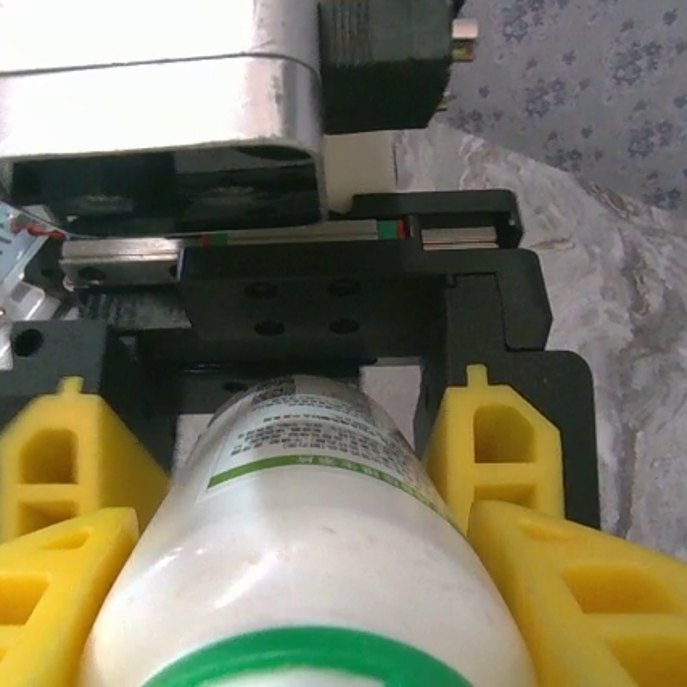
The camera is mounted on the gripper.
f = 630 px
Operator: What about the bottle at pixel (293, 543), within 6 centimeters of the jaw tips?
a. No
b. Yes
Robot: b
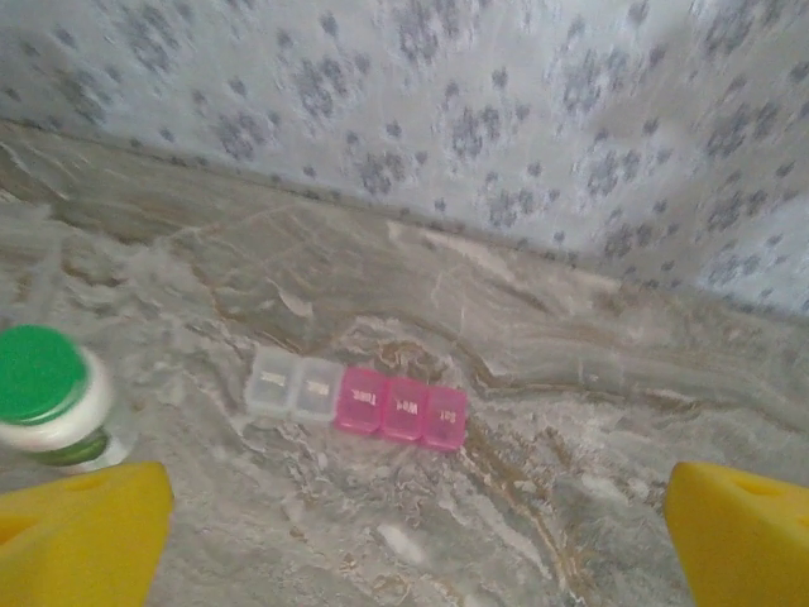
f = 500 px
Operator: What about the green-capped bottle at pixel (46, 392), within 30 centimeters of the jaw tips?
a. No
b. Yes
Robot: b
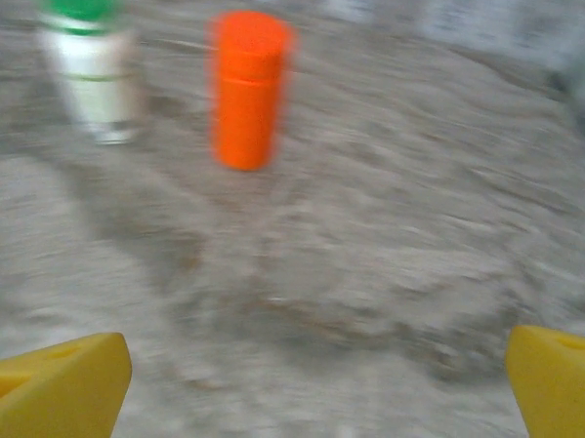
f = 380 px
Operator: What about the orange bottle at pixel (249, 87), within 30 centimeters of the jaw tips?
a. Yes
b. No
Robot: a
